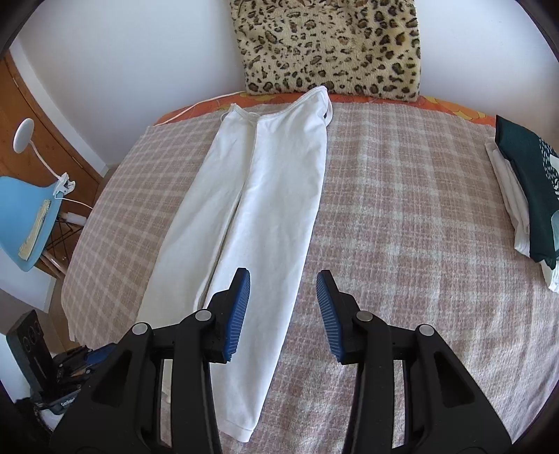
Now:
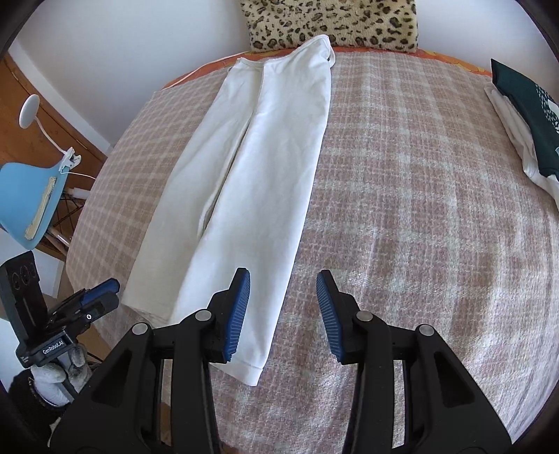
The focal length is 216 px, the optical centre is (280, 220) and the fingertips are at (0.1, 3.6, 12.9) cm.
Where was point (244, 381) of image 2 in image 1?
[238, 439]
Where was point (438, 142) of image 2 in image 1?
[431, 226]
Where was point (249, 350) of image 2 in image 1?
[242, 418]
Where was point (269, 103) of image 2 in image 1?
[262, 172]
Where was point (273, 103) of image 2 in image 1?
[266, 172]
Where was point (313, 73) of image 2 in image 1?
[308, 138]
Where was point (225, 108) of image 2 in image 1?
[217, 169]
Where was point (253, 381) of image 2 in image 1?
[245, 439]
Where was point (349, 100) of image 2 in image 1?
[344, 173]
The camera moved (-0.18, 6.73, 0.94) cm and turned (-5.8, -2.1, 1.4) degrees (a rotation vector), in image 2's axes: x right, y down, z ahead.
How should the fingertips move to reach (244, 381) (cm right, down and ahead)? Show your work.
Same point in image 1: (238, 439)
Lens distortion: too large to triangulate
Estimated depth ~ 12.9 cm
Right of the camera ~ -2.8 cm
Down from the camera ~ 12.2 cm
From the fingertips = (right, down, depth) - fingertips = (-2.8, 12.2, 12.9) - (0.1, 3.6, 12.9) = (-2.9, 8.6, 0.0) cm
If I closed now, would that point be between the fingertips? no
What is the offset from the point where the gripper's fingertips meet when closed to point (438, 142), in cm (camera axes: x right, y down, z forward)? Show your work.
Same point in image 1: (431, 226)
Lens distortion: too large to triangulate
Estimated depth ~ 17.4 cm
Right of the camera ~ 17.0 cm
Down from the camera ~ -8.4 cm
From the fingertips = (right, down, depth) - fingertips = (17.0, -8.4, 17.4) - (0.1, 3.6, 12.9) = (16.9, -12.0, 4.5) cm
If I closed now, would that point be between the fingertips? no
